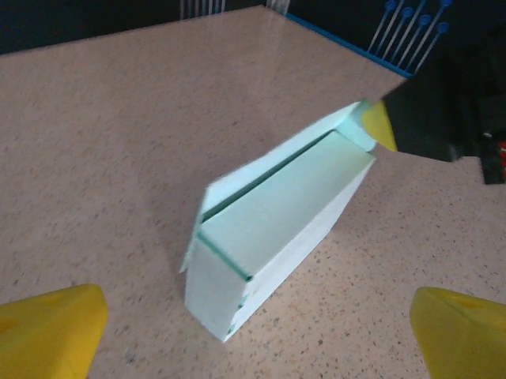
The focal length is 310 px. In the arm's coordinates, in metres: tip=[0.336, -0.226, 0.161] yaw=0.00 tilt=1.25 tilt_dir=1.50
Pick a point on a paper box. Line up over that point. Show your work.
Paper box: pixel (273, 237)
Where the gripper would land: below the picture
Error right in the picture ≈ 0.017 m
Error up in the picture ≈ 0.056 m
Picture right, in the arm's axes = (cos(yaw), sin(yaw)) = (cos(0.00), sin(0.00)) = (1.000, 0.000)
Picture up, in the arm's axes = (-sin(yaw), cos(yaw)) = (0.000, 1.000)
Move = error right × picture right + error up × picture up = 0.017 × (1.000, 0.000) + 0.056 × (0.000, 1.000) = (0.017, 0.056) m
New position = tip + move = (0.336, -0.226) + (0.017, 0.056) = (0.353, -0.170) m
Distance to move = √(0.017² + 0.056²) = 0.059 m
Already lined up (within 0.02 m)? 0.059 ≥ 0.02, so no
